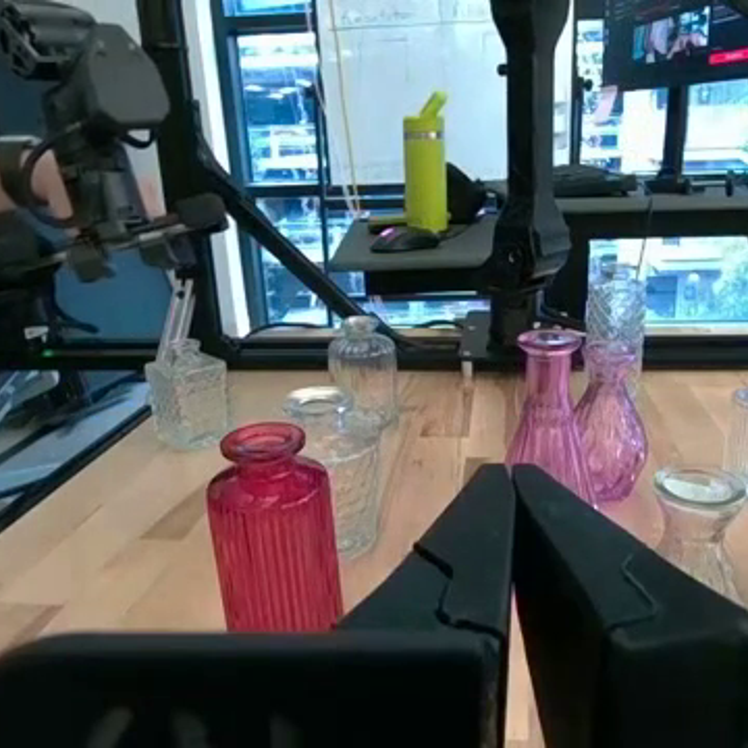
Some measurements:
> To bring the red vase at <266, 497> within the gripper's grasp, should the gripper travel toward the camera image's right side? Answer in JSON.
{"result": "no"}
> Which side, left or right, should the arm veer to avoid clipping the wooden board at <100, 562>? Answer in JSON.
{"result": "right"}
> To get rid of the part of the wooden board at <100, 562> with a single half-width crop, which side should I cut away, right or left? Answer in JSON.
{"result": "left"}
